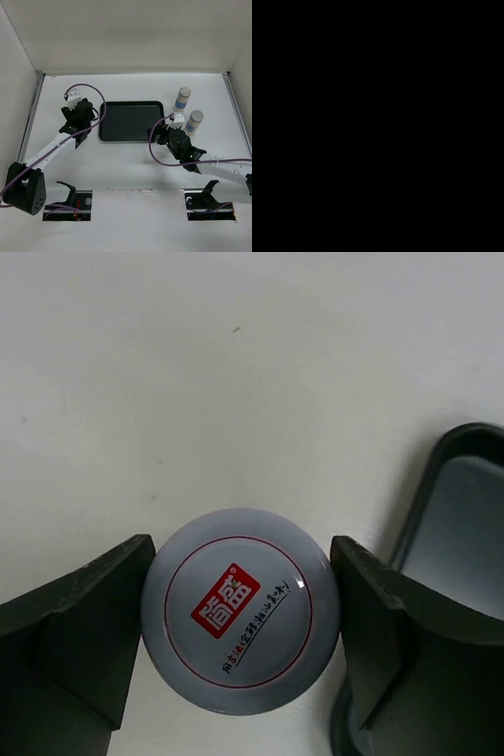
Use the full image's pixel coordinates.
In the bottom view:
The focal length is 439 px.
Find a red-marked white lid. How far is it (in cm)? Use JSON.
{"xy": [242, 614], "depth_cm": 12.1}
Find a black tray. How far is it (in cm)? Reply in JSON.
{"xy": [432, 480], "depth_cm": 28.8}
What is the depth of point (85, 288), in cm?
32.0
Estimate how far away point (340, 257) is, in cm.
33.7
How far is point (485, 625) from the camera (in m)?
0.072
